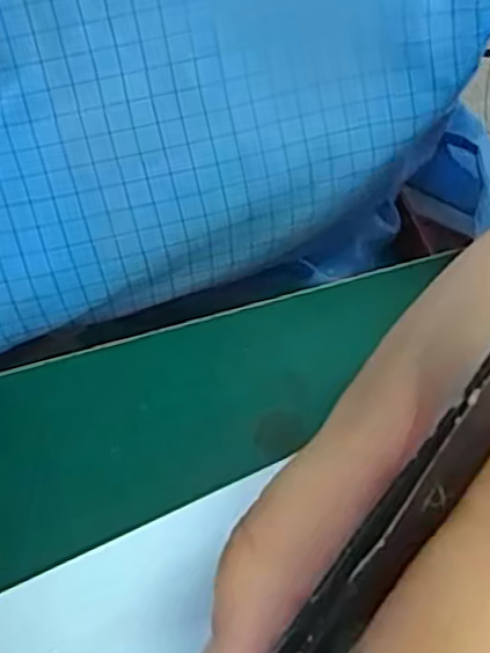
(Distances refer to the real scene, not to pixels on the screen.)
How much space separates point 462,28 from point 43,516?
0.138m

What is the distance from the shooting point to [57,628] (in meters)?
0.152

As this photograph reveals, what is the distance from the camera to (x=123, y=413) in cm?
18.3

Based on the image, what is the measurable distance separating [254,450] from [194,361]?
29 millimetres

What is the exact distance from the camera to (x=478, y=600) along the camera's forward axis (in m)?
0.079

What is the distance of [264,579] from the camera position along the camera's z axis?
0.366ft

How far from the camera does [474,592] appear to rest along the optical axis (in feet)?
0.262

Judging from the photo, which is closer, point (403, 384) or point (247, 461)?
point (403, 384)

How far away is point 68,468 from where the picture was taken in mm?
174

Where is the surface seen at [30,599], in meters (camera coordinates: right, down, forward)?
(-0.042, 0.054, 0.155)

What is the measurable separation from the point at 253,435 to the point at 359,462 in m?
0.065

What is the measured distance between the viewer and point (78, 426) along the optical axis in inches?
7.12

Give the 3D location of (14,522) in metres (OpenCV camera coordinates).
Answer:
(-0.048, 0.042, 0.167)

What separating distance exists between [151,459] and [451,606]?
105 mm

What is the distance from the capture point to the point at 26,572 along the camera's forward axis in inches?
6.31

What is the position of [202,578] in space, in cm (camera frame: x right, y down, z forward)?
(-0.8, 5.1, 15.4)

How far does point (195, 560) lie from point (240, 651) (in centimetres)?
4.7

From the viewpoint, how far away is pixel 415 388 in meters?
0.110

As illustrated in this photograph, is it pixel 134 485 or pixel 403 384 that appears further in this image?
pixel 134 485
